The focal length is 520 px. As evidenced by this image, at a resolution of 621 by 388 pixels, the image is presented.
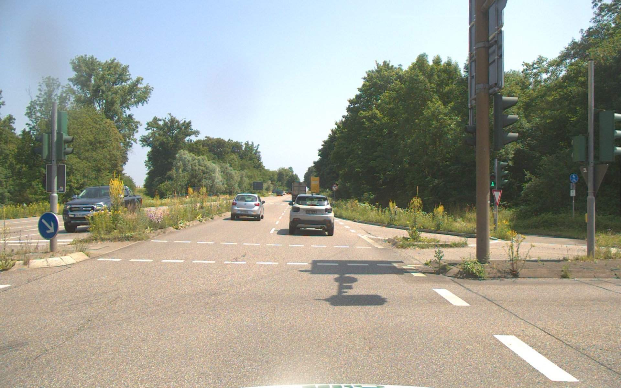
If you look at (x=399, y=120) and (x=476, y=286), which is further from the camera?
(x=399, y=120)

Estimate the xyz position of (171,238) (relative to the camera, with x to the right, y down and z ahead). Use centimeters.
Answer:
(-473, 150, 1720)

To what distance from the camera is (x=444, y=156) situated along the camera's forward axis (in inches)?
1495

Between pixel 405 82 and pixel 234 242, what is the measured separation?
100 feet

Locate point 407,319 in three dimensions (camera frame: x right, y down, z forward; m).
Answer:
(1.20, 1.59, 6.77)

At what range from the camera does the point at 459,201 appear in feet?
118

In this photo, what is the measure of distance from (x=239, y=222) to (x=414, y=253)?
1468cm

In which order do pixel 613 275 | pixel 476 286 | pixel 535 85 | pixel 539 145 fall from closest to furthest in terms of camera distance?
pixel 476 286 → pixel 613 275 → pixel 539 145 → pixel 535 85

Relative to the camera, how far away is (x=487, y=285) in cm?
955

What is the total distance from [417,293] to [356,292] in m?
0.97

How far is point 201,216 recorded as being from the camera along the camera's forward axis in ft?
85.9

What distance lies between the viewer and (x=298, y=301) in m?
7.73

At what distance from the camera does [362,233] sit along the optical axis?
2298 cm

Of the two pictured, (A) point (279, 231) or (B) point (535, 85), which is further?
(B) point (535, 85)

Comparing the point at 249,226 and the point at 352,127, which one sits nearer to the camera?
the point at 249,226

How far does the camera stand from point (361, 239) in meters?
19.8

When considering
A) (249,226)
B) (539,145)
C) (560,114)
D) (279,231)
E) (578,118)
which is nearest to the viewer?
(279,231)

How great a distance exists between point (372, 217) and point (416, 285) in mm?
21327

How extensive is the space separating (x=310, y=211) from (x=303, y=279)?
9801 mm

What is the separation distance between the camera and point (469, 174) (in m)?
36.4

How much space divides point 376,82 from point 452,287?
46752mm

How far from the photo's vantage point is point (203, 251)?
14.2m

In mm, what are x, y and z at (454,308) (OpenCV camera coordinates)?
(1968, 1589, 7386)
